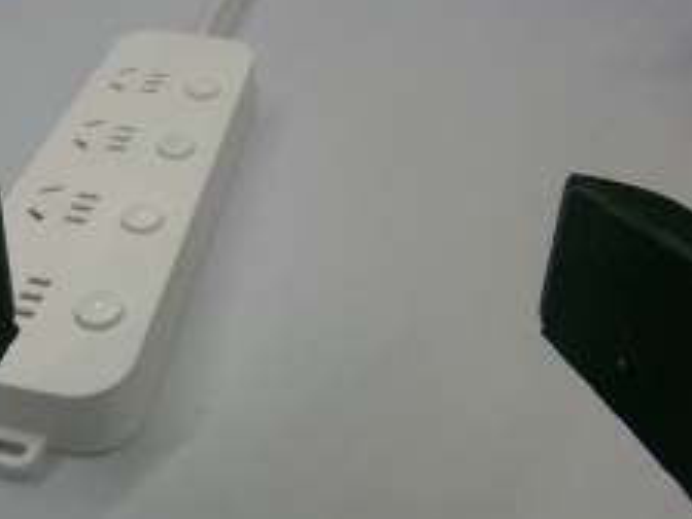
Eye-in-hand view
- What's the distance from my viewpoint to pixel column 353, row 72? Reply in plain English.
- The range from the camera to pixel column 353, row 72 is 37.0 centimetres.
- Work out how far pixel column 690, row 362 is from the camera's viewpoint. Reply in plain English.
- The depth of pixel column 690, row 362 is 8.3 centimetres.
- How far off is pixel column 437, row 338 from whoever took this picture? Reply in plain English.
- In this image, the depth of pixel column 437, row 338 is roughly 24.8 centimetres.
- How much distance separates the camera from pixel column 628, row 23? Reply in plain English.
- In this image, the depth of pixel column 628, row 23 is roughly 44.5 centimetres.
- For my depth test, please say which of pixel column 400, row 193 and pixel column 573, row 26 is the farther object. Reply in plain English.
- Of pixel column 400, row 193 and pixel column 573, row 26, the more distant from the viewpoint is pixel column 573, row 26.
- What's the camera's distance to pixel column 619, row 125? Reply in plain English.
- From the viewpoint of this photo, pixel column 619, row 125 is 35.9 centimetres away.
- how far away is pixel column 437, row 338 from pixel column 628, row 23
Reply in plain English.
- Taking depth into account, pixel column 628, row 23 and pixel column 437, row 338 are 29.9 centimetres apart.
